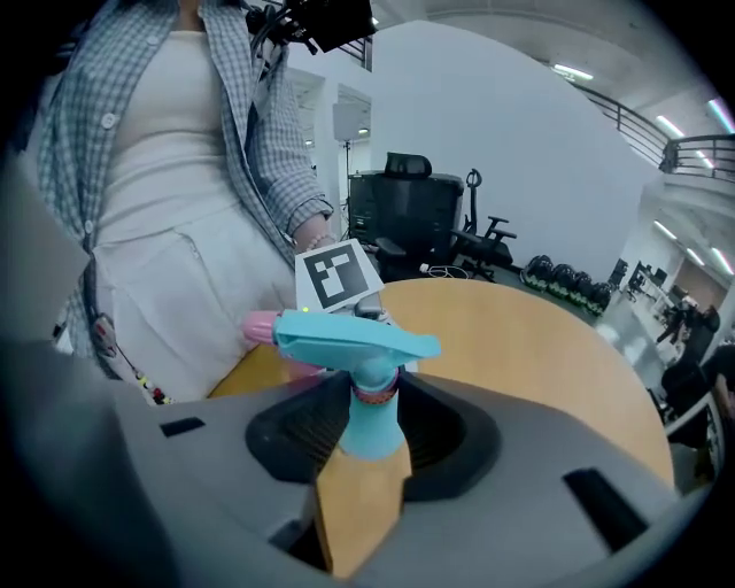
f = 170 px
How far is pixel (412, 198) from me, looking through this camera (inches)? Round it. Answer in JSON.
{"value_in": 51}

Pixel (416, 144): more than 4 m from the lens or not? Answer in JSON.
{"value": false}

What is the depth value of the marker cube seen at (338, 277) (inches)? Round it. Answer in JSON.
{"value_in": 6}

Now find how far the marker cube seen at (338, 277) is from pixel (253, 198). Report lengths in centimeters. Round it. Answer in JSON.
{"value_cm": 17}

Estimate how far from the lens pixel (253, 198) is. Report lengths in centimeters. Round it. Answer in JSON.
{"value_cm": 19}

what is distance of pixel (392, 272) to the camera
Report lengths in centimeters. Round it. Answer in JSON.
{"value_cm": 114}

